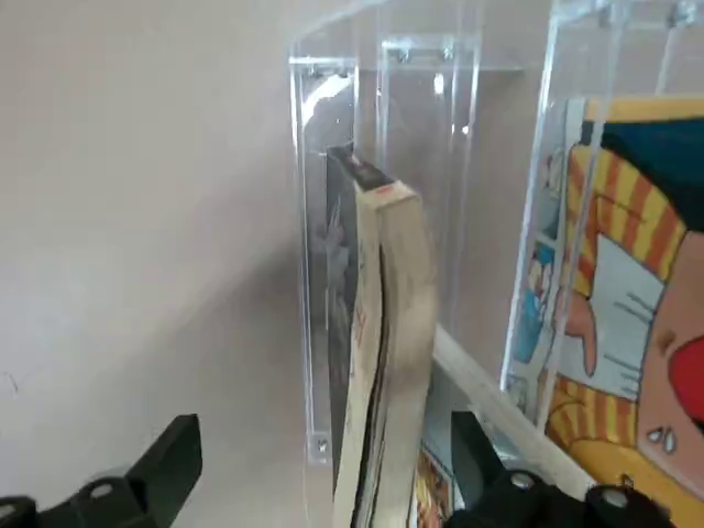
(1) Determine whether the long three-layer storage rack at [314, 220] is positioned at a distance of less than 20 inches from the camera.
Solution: yes
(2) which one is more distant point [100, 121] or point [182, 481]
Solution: point [100, 121]
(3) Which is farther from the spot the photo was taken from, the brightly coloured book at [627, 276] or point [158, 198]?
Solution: point [158, 198]
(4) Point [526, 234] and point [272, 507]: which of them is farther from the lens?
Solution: point [272, 507]
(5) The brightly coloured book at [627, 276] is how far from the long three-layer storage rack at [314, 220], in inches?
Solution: 9.3
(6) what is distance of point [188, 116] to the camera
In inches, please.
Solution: 11.8
